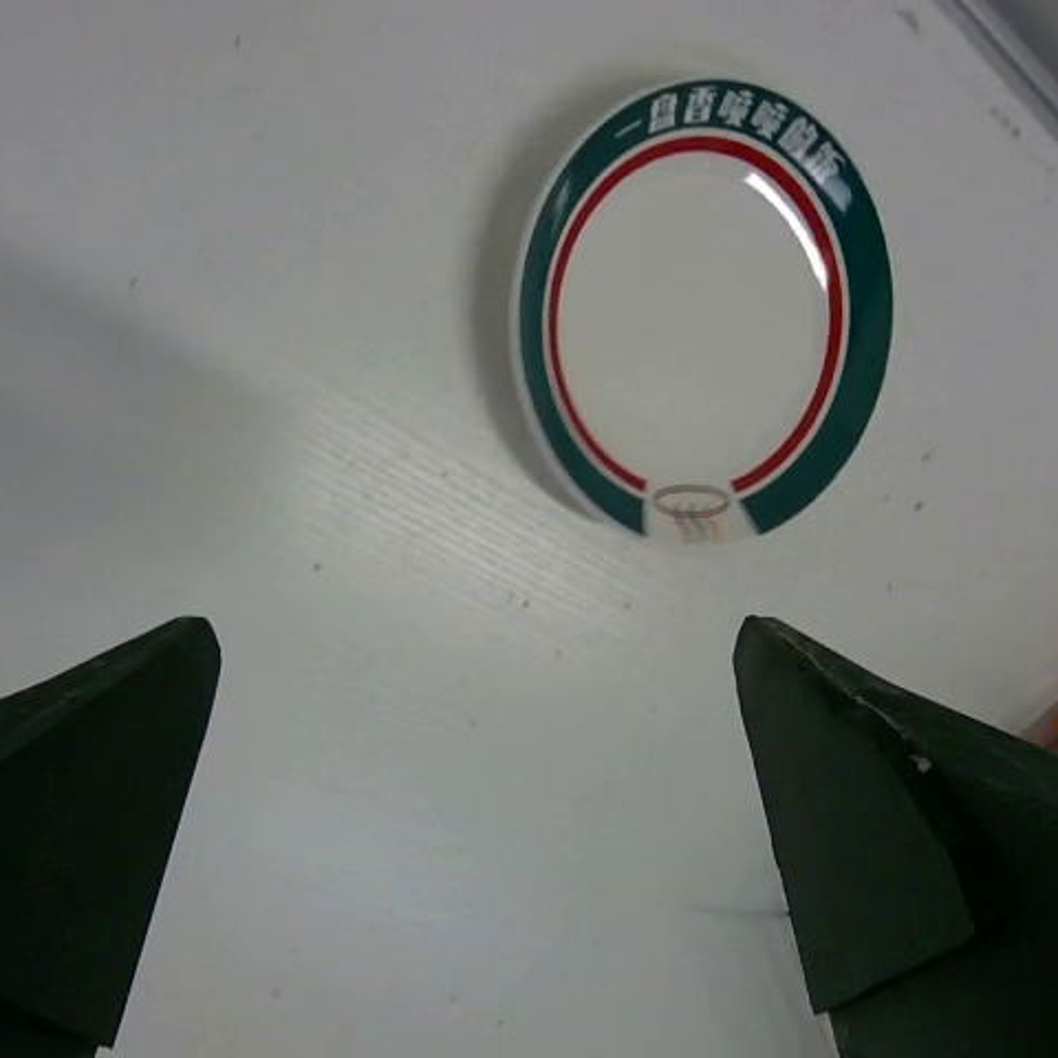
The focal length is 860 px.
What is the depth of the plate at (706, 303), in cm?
36.6
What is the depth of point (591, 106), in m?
0.348
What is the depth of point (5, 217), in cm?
27.9
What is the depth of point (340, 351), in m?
0.327
